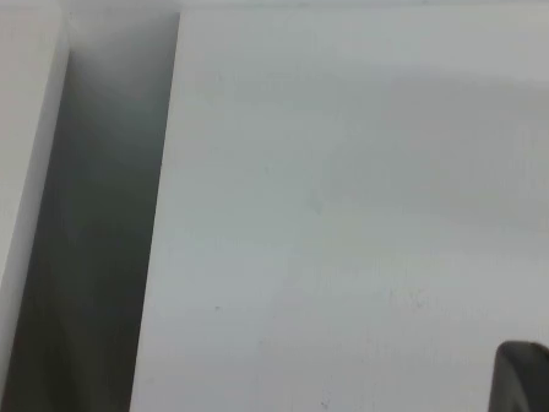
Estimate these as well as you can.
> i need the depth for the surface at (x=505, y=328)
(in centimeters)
32.9
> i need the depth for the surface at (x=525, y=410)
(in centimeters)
9.2
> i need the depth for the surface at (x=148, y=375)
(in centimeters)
31.4
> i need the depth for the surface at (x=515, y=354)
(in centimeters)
10.7
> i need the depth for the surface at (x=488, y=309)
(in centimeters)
33.8
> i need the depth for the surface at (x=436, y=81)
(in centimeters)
50.5
